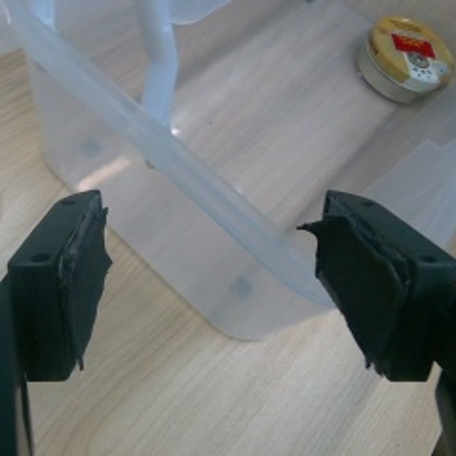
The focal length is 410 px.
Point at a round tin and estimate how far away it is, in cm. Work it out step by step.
Pixel: (405, 61)
Opposite edges: (372, 28), (434, 90)
Size in the image = sqrt((434 - 372)^2 + (90 - 28)^2) = 88 px
Actual size ≈ 6.6 cm
Distance from the camera = focal length * actual size / size in the image = 410 * 6.6 / 88 = 30.8 cm
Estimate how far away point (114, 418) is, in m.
0.19
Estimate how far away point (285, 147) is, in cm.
27.9
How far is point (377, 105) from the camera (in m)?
0.32
